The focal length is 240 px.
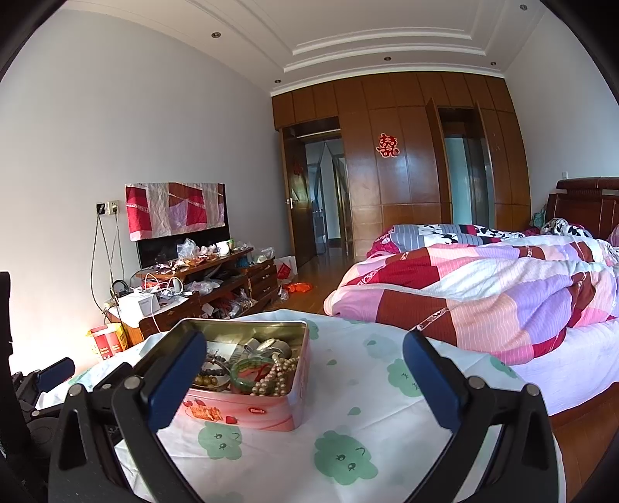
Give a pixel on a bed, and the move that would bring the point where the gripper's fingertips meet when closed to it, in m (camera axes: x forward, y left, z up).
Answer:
(484,293), offset (0.331, -0.454, -0.036)

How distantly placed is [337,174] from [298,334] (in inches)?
157.95

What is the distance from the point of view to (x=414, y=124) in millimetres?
2392

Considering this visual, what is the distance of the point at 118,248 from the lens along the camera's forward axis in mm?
1175

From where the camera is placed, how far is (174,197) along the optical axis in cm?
144.7

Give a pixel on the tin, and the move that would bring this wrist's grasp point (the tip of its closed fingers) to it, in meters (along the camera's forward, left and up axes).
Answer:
(248,409), offset (0.054, 0.050, -0.097)

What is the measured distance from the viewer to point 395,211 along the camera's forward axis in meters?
2.811

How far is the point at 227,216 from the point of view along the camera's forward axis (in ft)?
7.218

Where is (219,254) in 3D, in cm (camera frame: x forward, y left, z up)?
(156.5, 56.9, 6.8)

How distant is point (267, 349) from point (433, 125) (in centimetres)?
307.3

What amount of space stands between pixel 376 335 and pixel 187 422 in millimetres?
275

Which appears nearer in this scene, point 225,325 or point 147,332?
point 225,325

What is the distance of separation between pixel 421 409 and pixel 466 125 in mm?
3869

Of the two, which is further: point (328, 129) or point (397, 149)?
point (328, 129)

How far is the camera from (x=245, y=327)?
33.4cm

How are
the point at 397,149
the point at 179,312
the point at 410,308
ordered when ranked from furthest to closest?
the point at 397,149 → the point at 179,312 → the point at 410,308

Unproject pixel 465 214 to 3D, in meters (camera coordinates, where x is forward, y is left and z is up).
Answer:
(2.993, -2.556, 0.776)

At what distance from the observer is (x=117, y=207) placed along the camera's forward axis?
1157mm

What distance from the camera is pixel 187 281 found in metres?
1.462
